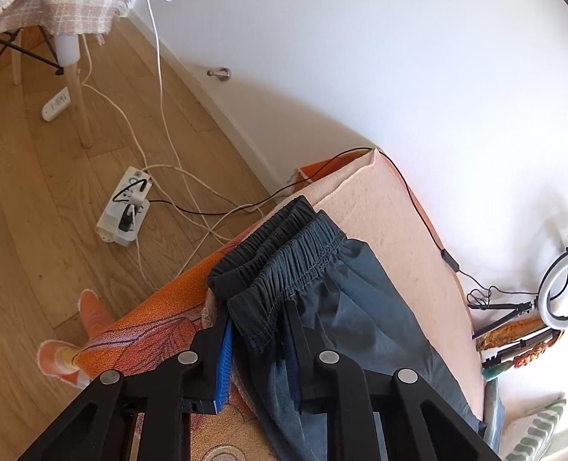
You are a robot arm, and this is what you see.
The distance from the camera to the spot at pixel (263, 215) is 72.2 centimetres.
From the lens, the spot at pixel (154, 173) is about 53.7 centimetres away.
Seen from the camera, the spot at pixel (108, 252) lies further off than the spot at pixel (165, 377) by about 33.5 centimetres.
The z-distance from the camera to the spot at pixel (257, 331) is 10.5 centimetres.
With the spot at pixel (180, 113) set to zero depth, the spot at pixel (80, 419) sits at -64.5 centimetres.
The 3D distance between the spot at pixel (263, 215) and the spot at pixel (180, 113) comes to 40.4 centimetres.
